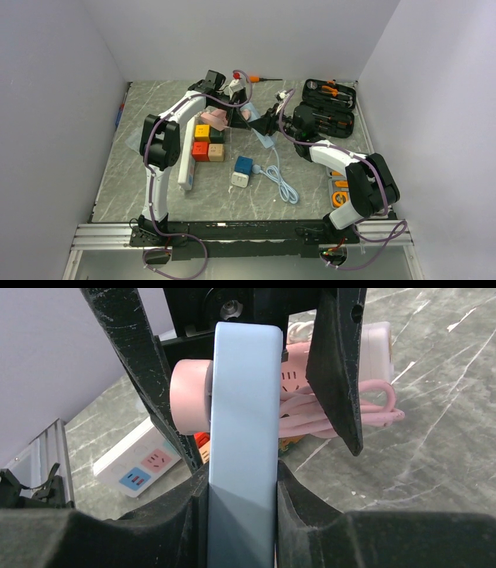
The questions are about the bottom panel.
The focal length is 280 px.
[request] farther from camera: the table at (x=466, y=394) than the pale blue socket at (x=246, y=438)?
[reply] Yep
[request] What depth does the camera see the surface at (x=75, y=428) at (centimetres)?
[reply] 64.8 centimetres
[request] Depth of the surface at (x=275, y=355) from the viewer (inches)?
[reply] 4.3 inches
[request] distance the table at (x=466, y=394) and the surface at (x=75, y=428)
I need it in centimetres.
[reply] 73.7 centimetres
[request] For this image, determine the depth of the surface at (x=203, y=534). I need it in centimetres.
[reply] 10.6 centimetres
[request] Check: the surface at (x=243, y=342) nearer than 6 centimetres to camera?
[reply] Nope
